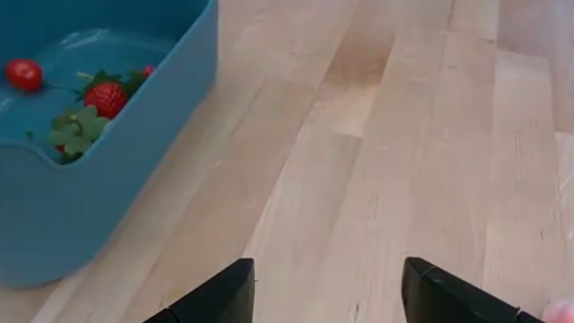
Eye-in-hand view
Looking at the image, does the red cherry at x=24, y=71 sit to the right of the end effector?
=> nope
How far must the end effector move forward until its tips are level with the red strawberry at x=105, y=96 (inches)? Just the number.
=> 7.9
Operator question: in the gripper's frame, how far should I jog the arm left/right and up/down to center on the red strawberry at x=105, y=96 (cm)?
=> 14.2 left and 3.2 up
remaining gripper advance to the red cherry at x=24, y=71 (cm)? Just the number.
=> 23.9
